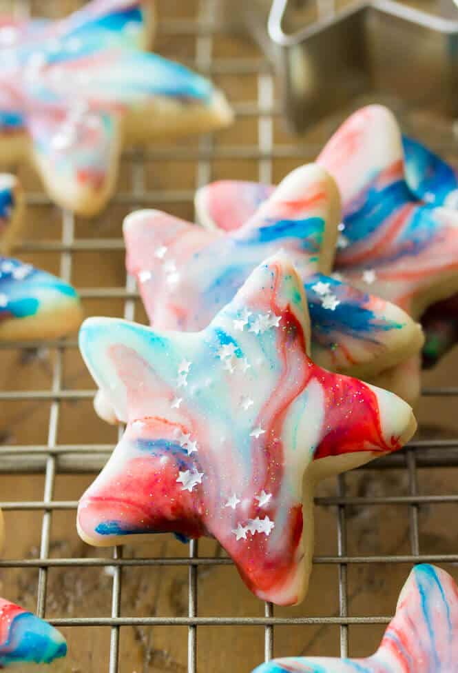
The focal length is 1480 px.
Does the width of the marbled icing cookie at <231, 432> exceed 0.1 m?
No.

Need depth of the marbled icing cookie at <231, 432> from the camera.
31.6 cm.

